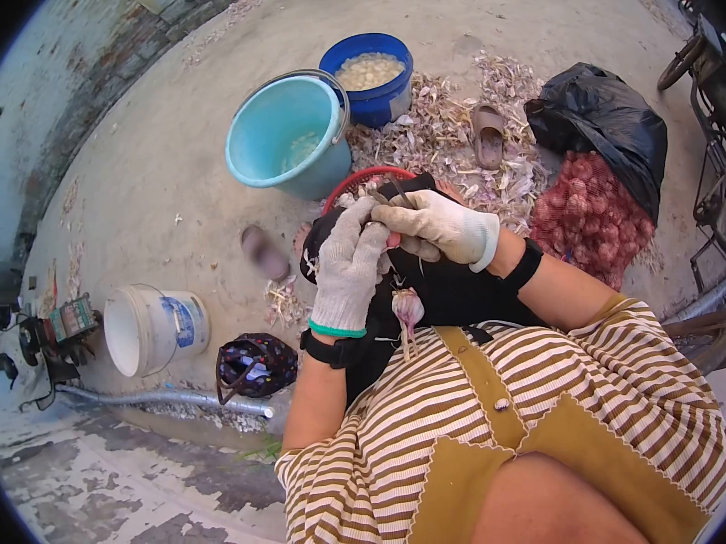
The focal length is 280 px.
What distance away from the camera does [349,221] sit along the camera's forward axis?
276 millimetres

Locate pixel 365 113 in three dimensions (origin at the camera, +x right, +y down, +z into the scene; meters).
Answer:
(0.005, -0.483, 0.755)

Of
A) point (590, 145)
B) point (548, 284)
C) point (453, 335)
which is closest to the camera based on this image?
point (548, 284)

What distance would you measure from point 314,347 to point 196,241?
958 millimetres

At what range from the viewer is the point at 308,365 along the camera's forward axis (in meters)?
0.30

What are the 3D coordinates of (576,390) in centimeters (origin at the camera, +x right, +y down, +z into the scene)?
(16.0, 8.9, 15.0)

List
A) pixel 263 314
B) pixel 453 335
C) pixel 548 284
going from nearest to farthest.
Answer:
pixel 548 284
pixel 453 335
pixel 263 314

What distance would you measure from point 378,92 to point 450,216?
51.6 centimetres

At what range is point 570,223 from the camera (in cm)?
60.1

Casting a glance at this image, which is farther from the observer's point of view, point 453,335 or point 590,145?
point 590,145

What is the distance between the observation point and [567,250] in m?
0.65

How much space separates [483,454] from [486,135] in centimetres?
85.4

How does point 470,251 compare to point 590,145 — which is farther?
point 590,145

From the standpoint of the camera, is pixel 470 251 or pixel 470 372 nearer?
pixel 470 372

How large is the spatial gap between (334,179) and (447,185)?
0.33 meters

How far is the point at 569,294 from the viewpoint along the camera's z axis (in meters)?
0.24

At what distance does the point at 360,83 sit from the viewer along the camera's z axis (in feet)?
2.26

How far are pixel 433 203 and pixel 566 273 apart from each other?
168 mm

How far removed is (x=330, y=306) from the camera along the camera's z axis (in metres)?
0.28

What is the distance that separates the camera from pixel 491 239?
10.12 inches

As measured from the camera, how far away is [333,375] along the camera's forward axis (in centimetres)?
29.4

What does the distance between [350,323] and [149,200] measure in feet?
4.45

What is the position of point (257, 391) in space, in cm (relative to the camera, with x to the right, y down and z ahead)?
(-32.4, 36.1, 75.1)
